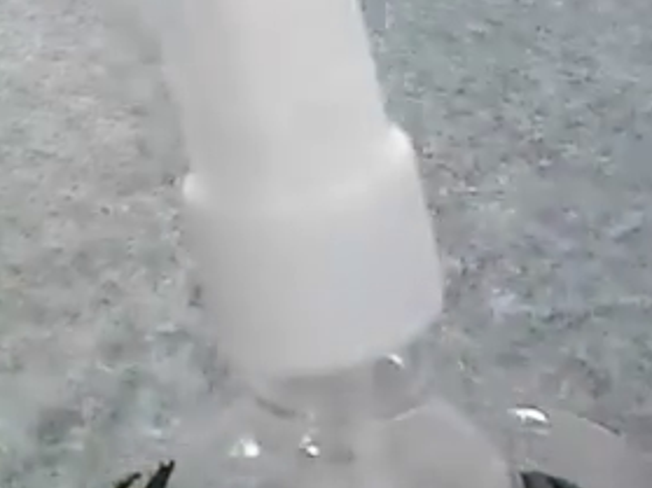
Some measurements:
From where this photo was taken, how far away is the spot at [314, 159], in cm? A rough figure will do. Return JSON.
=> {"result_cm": 11}
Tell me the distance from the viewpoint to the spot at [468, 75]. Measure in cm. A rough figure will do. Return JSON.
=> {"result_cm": 40}
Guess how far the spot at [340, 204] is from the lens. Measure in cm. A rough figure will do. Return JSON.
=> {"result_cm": 11}
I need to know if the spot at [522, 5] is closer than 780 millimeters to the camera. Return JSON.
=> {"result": true}
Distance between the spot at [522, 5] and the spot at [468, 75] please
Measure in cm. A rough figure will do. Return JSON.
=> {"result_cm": 5}
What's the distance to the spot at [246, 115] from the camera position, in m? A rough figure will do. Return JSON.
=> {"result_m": 0.11}
